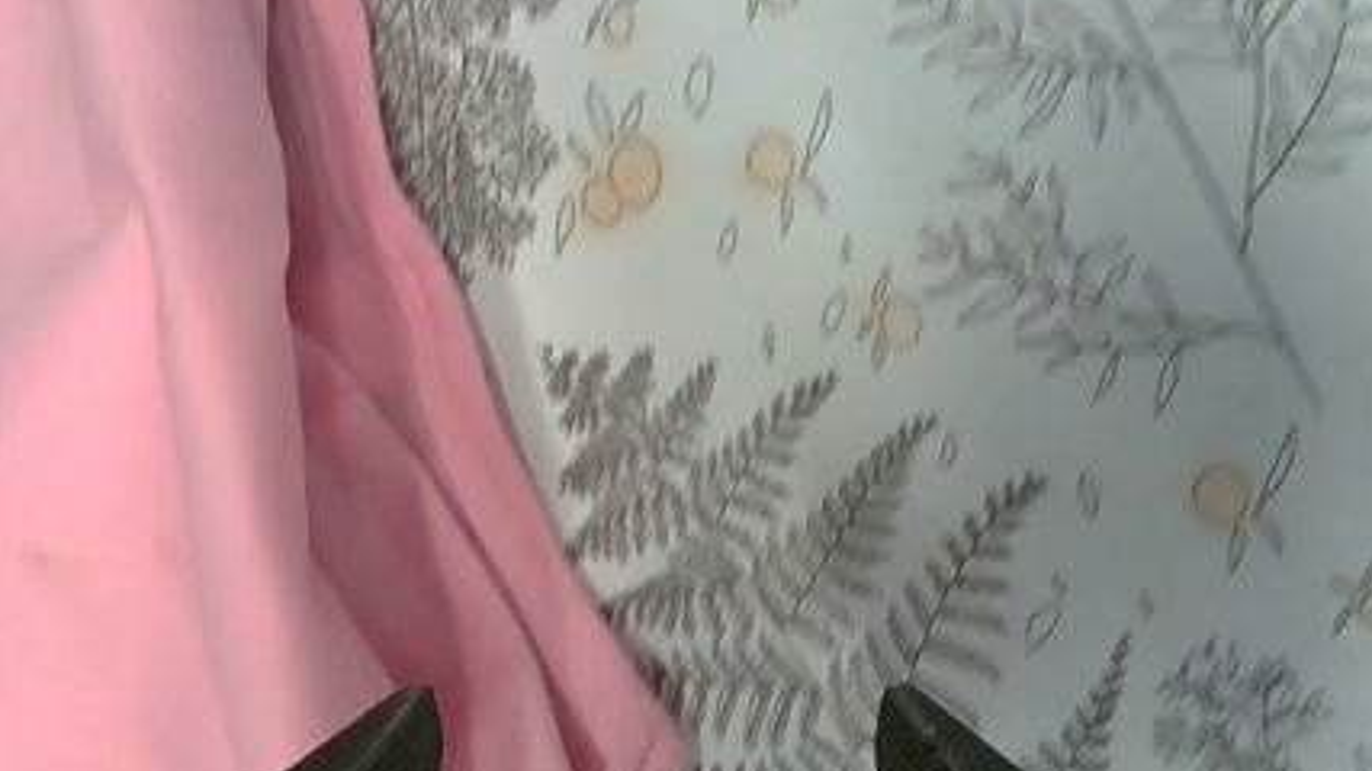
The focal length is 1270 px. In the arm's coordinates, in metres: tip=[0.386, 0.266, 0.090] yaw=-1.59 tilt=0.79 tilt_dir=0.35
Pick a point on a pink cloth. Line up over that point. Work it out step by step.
Pink cloth: pixel (75, 457)
Spot straight below the gripper: (806, 604)
Gap right in the image: about -0.131 m
Gap up in the image: about 0.023 m
Image right, in the arm's axes = (cos(yaw), sin(yaw)) = (cos(-1.59), sin(-1.59)) = (-0.019, -1.000)
Image up, in the arm's axes = (-sin(yaw), cos(yaw)) = (1.000, -0.019)
Move = gap right * image right + gap up * image up = -0.131 * (-0.019, -1.000) + 0.023 * (1.000, -0.019) = (0.025, 0.131) m
New position = tip + move = (0.386, 0.266) + (0.025, 0.131) = (0.411, 0.397) m
Distance to move = sqrt(0.025^2 + 0.131^2) = 0.133 m
Lined up before the move (within 0.02 m)? 0.133 >= 0.02, so no
